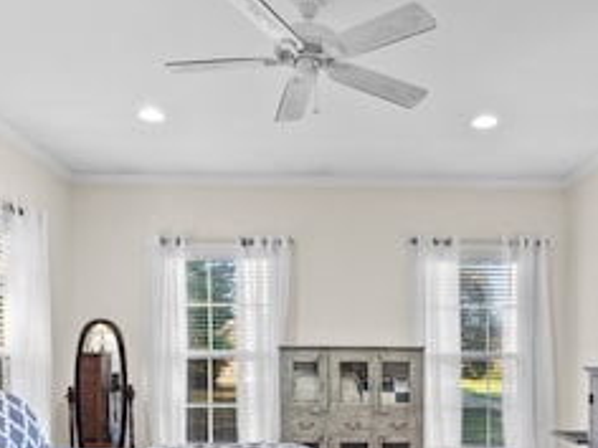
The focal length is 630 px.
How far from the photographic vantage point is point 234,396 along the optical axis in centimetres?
504

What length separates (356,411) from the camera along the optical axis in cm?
465

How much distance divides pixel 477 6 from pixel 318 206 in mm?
2732

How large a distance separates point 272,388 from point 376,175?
1887mm

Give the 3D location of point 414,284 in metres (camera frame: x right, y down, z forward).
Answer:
(0.96, 0.52, 5.07)

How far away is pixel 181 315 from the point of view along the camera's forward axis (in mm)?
5213

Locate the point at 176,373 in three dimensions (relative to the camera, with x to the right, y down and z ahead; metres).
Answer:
(-0.94, 1.22, 5.09)

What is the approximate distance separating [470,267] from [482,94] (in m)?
1.87

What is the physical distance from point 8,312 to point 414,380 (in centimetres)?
277

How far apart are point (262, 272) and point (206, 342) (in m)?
0.73

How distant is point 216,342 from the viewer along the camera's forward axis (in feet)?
17.0

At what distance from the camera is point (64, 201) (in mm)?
5354

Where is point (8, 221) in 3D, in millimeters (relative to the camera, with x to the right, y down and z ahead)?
(-1766, 53, 4394)

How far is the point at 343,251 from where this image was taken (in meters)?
5.21

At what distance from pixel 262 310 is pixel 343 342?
701 millimetres

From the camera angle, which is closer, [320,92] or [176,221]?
[320,92]

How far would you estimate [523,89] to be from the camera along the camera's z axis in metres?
3.49

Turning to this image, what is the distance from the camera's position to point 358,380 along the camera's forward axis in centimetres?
471

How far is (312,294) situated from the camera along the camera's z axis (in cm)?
518
